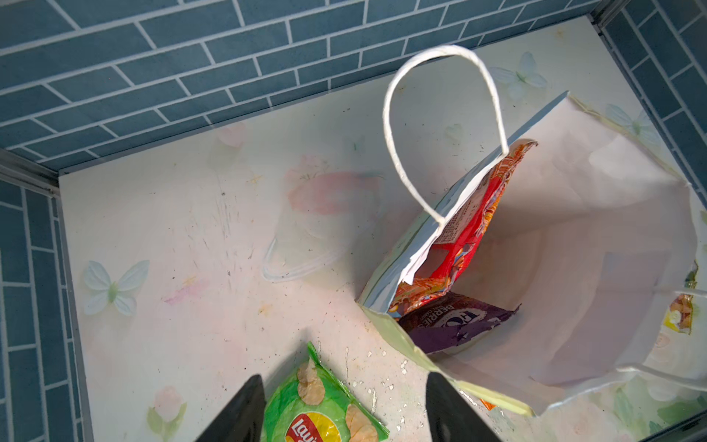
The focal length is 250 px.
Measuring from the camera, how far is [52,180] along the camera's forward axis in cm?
46.0

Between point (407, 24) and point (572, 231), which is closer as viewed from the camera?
point (572, 231)

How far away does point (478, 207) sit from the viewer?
8.97 inches

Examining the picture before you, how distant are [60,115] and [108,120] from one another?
2.13 inches

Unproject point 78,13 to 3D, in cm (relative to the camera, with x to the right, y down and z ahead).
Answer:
(-30.5, -24.1, 28.5)

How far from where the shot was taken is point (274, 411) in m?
0.354

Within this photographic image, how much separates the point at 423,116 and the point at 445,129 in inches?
1.87

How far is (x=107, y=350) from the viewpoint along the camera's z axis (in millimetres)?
393

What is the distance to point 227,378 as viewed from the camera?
0.388 meters

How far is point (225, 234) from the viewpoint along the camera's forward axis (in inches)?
16.96

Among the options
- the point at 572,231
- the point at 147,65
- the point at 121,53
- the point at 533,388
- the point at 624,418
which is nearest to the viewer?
the point at 533,388

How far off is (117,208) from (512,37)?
84.1 centimetres

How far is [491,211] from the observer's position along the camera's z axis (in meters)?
0.227

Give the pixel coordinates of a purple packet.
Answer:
(454, 321)

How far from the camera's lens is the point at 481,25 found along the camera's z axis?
1.599 feet

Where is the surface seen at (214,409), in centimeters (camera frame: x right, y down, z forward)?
(-20.0, 24.7, 38.0)

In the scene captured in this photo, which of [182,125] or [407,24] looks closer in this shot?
[407,24]

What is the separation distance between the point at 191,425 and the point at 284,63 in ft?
1.850
